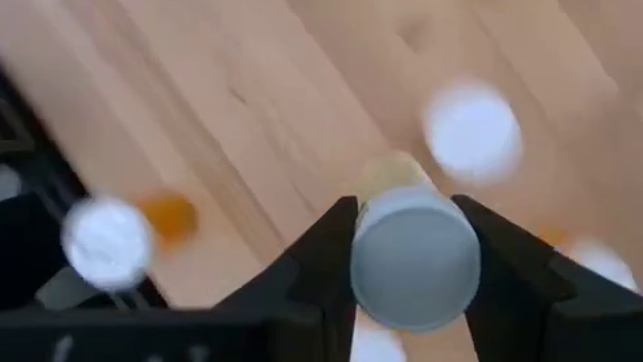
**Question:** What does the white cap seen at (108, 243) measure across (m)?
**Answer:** 0.048m

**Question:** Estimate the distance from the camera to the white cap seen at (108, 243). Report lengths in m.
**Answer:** 0.220m

